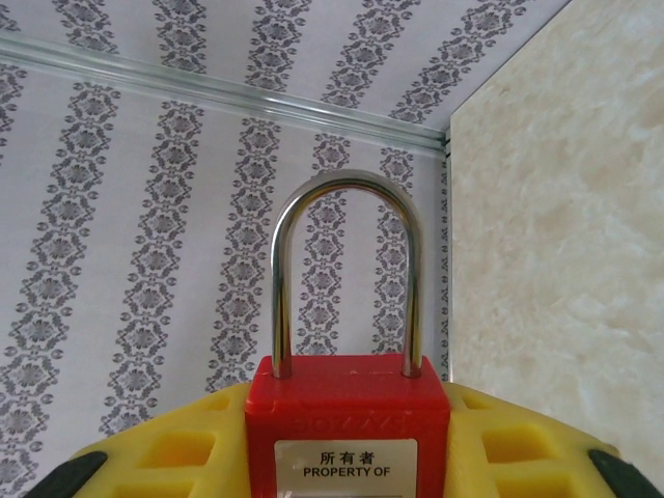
Which one's nearer, point (x=315, y=383) or point (x=437, y=249)? Answer: point (x=315, y=383)
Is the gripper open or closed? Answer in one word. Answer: Closed
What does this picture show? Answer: A yellow gripper holds a red padlock with a shiny metal shackle, in front of pale surfaces with grey patterned stripes and a beige marbled surface on the right.
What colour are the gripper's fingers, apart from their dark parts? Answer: Yellow
Please report the distance between the lens and the steel shackle seen at (x=348, y=272). I need it in cm. Roughly is fine. Just the number. Answer: 72
Taking depth into account, what's the distance between the steel shackle seen at (x=348, y=272) and point (x=437, y=249), in cm? Roughly is fine. Just the number. Answer: 19
Is point (x=527, y=380) in excess of 40 cm from the lens? Answer: yes
